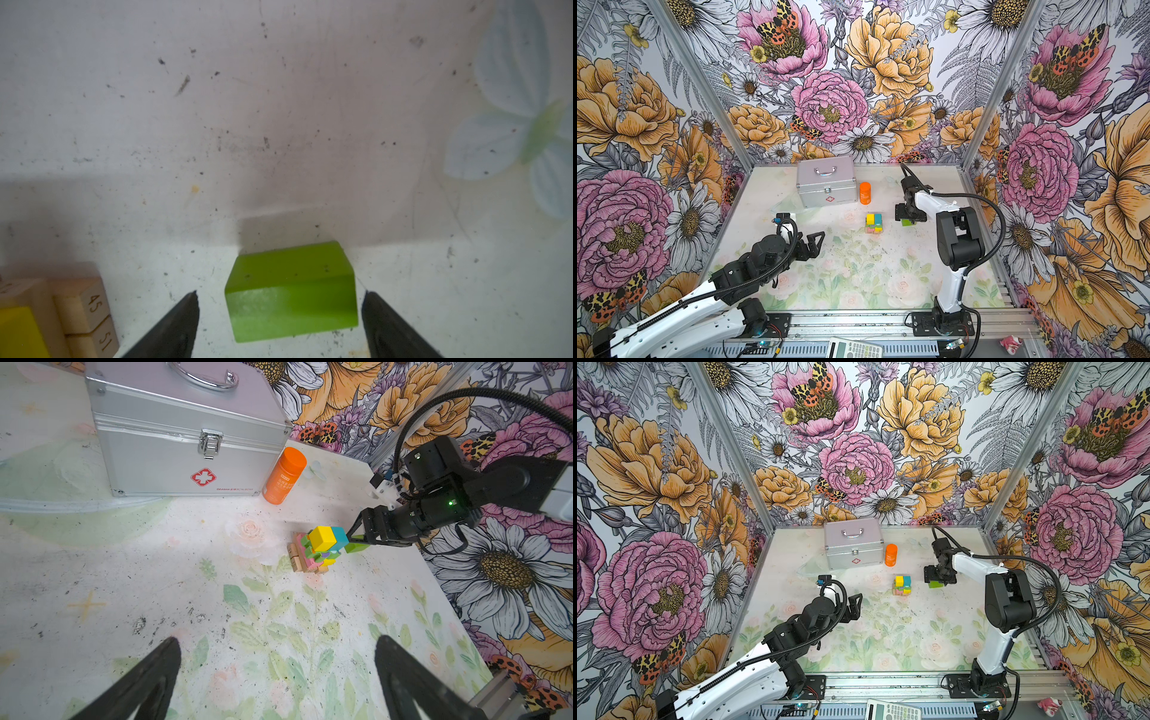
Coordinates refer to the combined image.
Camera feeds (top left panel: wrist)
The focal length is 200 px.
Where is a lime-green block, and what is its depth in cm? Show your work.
Location: (291, 291)
Edge pixels: (226, 300), (355, 282)
Apparent size = √((355 − 226)² + (300 − 282)²) = 130 px
Actual size ≈ 5.9 cm
Depth = focal length × actual size ÷ apparent size = 200 × 5.9 ÷ 130 = 9.1 cm
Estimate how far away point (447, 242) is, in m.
0.118
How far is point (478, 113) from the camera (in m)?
0.104
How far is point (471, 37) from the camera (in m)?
0.097
